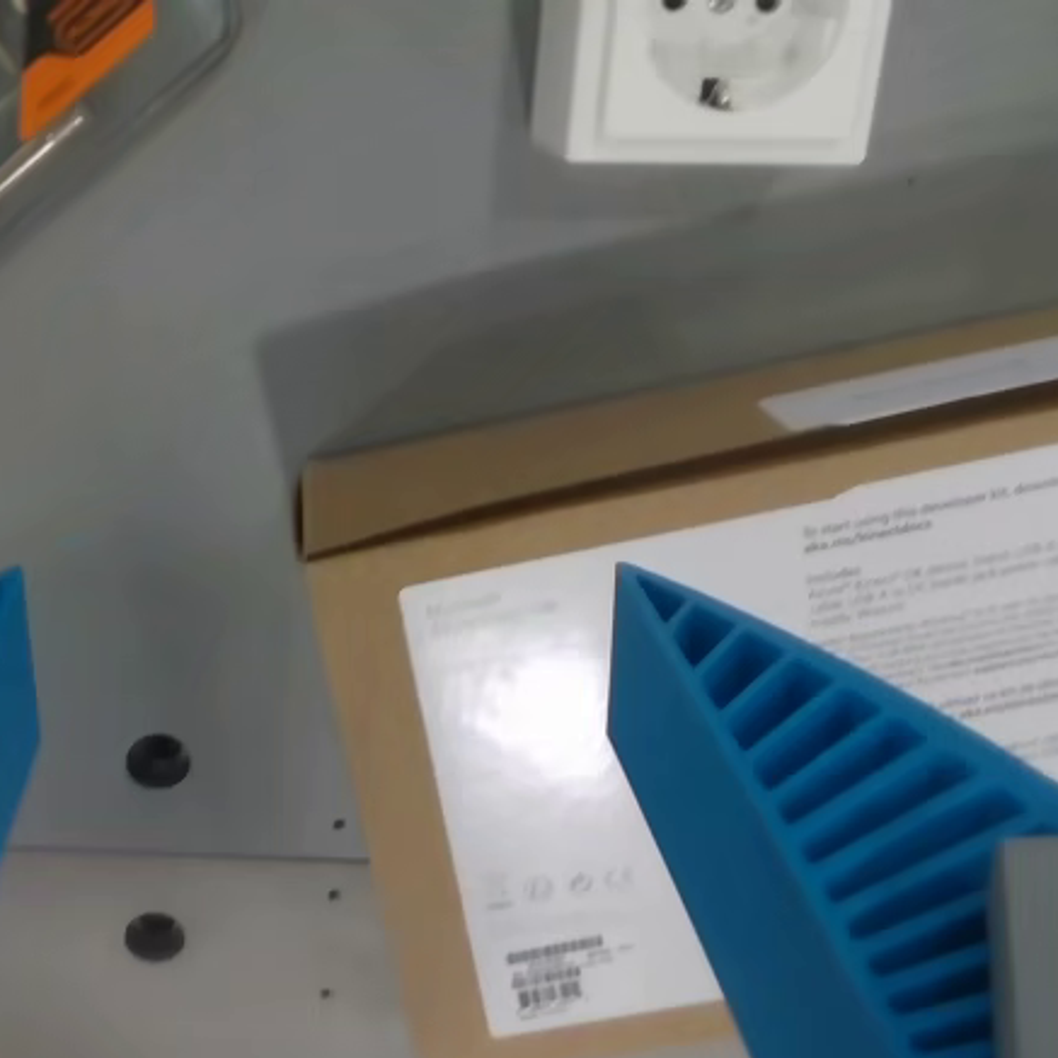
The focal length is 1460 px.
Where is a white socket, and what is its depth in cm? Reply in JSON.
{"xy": [676, 83], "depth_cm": 29.8}
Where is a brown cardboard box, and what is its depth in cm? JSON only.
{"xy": [681, 458], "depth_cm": 31.4}
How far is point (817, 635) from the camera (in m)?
0.328
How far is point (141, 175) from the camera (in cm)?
34.5
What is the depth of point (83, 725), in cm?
40.8
